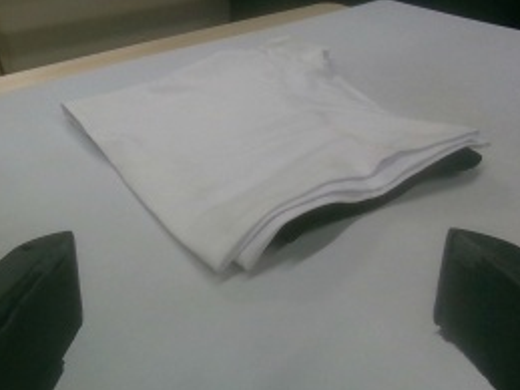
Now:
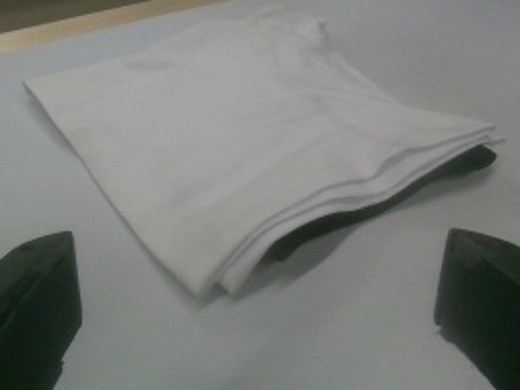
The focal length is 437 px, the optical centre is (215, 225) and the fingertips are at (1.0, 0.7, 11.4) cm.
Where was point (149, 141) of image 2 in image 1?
[173, 150]
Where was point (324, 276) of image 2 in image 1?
[327, 257]
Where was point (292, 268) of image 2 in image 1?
[299, 251]
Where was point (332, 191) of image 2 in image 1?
[333, 185]
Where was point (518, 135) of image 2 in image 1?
[504, 141]
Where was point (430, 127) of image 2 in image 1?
[421, 133]
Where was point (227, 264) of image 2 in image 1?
[243, 244]
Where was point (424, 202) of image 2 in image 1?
[418, 197]
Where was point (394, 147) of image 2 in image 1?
[388, 150]
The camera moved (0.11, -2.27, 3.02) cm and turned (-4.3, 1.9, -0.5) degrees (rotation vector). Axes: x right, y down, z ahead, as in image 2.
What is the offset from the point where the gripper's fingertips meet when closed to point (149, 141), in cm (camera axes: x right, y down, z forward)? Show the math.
In image 1: (173, 150)
Lens distortion: small
Without the rotation = (173, 150) rotated by (4.3, -1.9, 0.5) degrees = (158, 115)
Shift in y = 115 - 141 = -26 px
Pixels from centre = 115 - 225 = -110 px
Depth = (focal length · move down - pixels from centre · move ahead) / shift = (437 · (-2.27) - (-110) · 3.02) / (-26) = (-991.99 - (-332.2)) / (-26) = -659.79 / (-26) = 25.4 cm
Right of the camera = (x - centre x) · depth / focal length = (149 - 215) · 25.4 / 437 = -3.8 cm
Down from the camera = (y - centre y) · depth / focal length = (141 - 225) · 25.4 / 437 = -4.9 cm
From the fingertips = (right, down, depth) - fingertips = (-3.8, -4.9, 25.4) - (1.0, 0.7, 11.4) = (-4.8, -5.6, 14.0) cm
Is that point where the fingertips would close? no
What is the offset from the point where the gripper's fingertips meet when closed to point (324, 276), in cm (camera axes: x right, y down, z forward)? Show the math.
In image 1: (327, 257)
Lens distortion: small
Without the rotation = (327, 257) rotated by (4.3, -1.9, 0.5) degrees = (311, 225)
Shift in y = 225 - 276 = -51 px
Pixels from centre = 225 - 225 = 0 px
Depth = (focal length · move down - pixels from centre · move ahead) / shift = (437 · (-2.27) - 0 · 3.02) / (-51) = (-991.99 - 0) / (-51) = -991.99 / (-51) = 19.5 cm
Right of the camera = (x - centre x) · depth / focal length = (324 - 215) · 19.5 / 437 = 4.9 cm
Down from the camera = (y - centre y) · depth / focal length = (276 - 225) · 19.5 / 437 = 2.3 cm
From the fingertips = (right, down, depth) - fingertips = (4.9, 2.3, 19.5) - (1.0, 0.7, 11.4) = (3.9, 1.6, 8.1) cm
Is that point where the fingertips would close? no
